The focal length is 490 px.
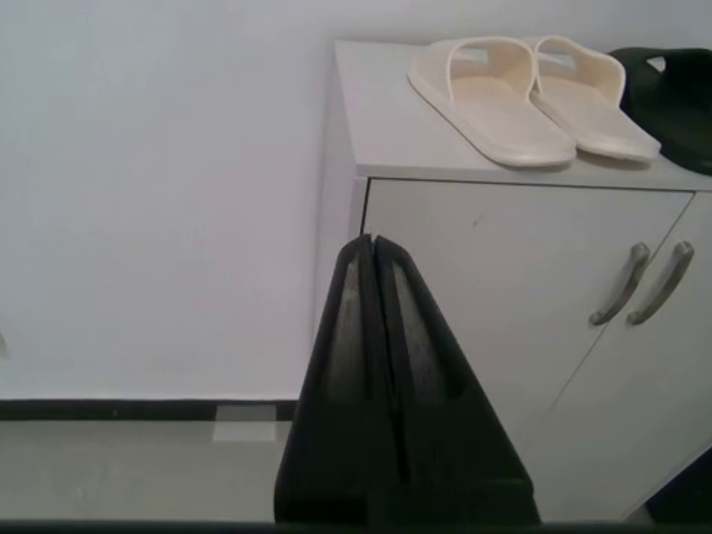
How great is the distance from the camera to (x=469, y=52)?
411mm

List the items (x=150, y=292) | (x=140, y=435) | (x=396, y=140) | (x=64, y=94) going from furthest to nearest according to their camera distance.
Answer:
(x=140, y=435)
(x=150, y=292)
(x=64, y=94)
(x=396, y=140)

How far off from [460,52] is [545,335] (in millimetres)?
272

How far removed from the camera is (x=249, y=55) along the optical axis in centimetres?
56.1

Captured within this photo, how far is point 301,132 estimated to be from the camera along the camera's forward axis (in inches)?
24.21

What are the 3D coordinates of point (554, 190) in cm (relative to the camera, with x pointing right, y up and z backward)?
(14.6, 5.7, -36.6)

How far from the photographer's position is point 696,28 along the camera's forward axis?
24.18 inches

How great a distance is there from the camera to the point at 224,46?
0.55 m

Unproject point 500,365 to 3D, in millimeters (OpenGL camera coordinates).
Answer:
(146, -101, -500)

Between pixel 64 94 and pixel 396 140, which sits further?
pixel 64 94

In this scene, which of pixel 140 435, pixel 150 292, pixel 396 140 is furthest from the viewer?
pixel 140 435

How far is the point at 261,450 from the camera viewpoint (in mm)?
954

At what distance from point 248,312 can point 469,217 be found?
519 mm

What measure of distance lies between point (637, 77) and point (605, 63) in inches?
2.06

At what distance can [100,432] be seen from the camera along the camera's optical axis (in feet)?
3.04

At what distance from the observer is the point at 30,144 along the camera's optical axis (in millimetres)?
589

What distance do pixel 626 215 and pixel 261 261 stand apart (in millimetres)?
500

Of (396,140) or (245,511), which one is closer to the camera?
(396,140)

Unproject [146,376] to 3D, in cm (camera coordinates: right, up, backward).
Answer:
(-39.5, -20.4, -88.3)

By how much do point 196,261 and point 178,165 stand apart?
160 millimetres

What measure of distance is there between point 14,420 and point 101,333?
1.066ft

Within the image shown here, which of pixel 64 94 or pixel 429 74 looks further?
pixel 64 94

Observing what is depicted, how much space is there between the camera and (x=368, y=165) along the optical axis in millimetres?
328
